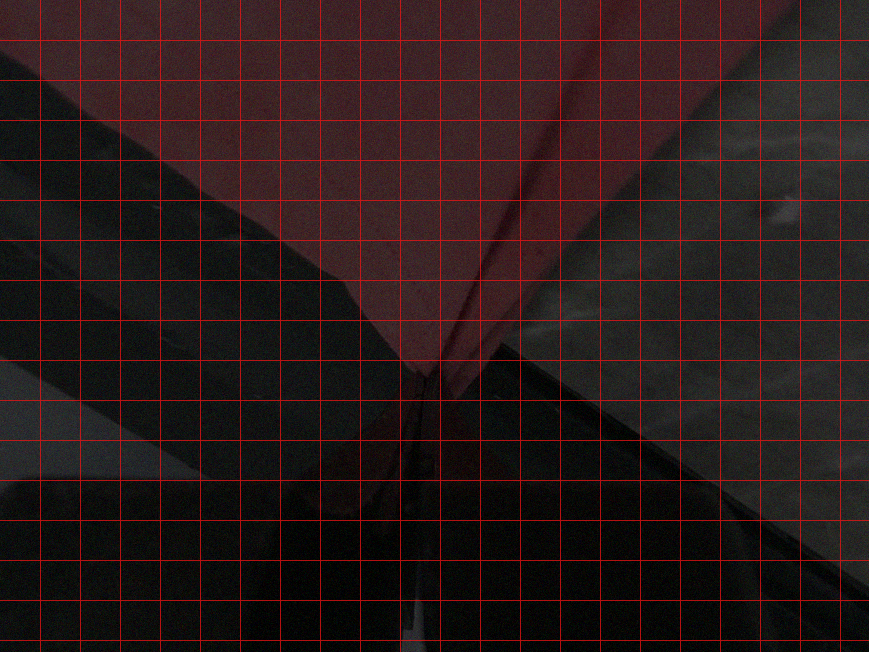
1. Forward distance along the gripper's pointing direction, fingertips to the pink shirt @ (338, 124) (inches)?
1.7 inches
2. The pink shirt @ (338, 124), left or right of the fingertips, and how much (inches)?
left by 0.9 inches
